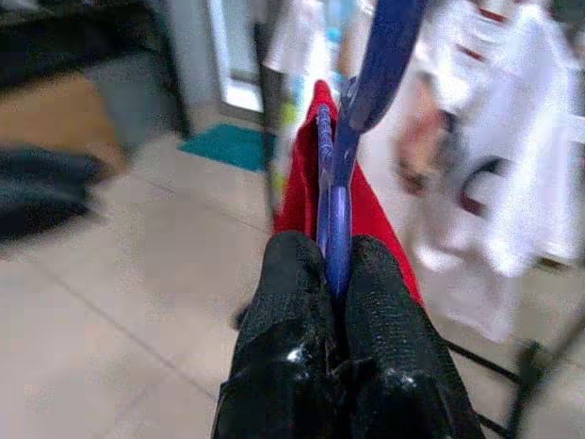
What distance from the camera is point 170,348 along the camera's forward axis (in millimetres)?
920

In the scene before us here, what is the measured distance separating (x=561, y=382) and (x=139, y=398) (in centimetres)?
95.4

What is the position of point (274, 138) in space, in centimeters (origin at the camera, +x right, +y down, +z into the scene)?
(-4.0, -17.8, 84.1)

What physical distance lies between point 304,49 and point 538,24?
37.1cm

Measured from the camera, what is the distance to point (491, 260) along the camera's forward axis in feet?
1.597

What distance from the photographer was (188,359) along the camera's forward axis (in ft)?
2.950

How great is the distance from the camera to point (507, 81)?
0.464 metres

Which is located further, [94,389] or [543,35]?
[94,389]

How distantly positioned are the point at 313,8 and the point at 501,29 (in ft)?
0.897

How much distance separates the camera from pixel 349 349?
0.062 meters

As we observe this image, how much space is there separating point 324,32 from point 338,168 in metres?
0.520

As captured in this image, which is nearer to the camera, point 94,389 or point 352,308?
point 352,308

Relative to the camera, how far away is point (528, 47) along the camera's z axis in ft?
1.402

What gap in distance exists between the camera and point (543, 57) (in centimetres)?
41.2

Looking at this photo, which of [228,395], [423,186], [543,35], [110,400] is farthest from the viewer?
[110,400]

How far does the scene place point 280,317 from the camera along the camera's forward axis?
61 millimetres

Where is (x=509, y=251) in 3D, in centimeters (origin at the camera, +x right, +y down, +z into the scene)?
(27.0, 3.9, 47.3)

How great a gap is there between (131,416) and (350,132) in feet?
3.083

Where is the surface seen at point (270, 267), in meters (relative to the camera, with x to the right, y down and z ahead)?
(-0.004, 0.009, 0.074)

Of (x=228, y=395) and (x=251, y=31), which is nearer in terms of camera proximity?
(x=228, y=395)

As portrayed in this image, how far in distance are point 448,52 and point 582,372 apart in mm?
828

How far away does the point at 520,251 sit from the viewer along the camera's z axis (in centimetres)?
47.2

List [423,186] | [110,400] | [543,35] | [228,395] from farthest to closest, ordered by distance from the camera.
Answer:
[110,400] → [423,186] → [543,35] → [228,395]
